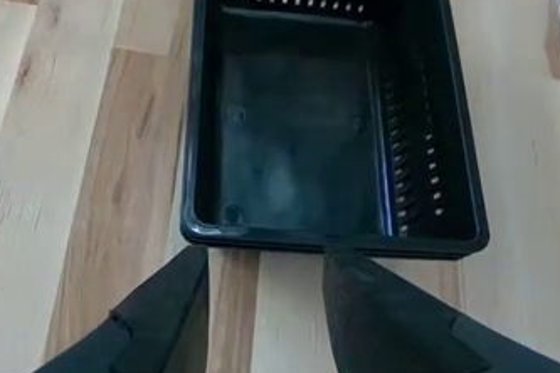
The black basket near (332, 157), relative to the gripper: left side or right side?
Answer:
right
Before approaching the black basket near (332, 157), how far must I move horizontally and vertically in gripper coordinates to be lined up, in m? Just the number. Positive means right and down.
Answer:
[0.045, 0.029]
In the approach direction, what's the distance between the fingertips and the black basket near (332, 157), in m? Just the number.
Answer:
0.168
